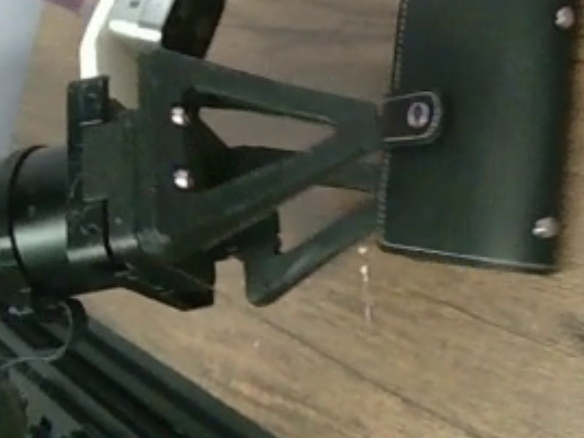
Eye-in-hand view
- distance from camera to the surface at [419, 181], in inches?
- about 12.4 in
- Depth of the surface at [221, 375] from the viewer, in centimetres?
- about 43.0 cm
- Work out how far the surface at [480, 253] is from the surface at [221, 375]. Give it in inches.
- about 7.2 in
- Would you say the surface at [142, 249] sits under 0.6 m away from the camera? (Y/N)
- Y
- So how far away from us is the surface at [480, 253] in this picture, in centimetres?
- about 29.0 cm
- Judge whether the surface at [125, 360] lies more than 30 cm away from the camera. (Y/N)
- Y
